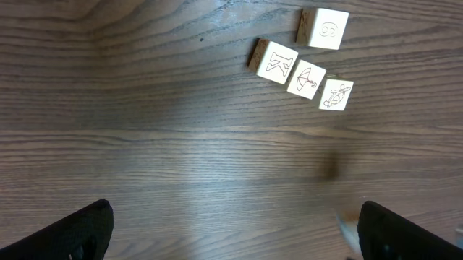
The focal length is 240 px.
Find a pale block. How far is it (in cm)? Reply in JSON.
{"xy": [273, 57], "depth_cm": 19.9}
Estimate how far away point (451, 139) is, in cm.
33.0
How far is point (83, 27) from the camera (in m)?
0.188
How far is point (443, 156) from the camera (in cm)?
34.3
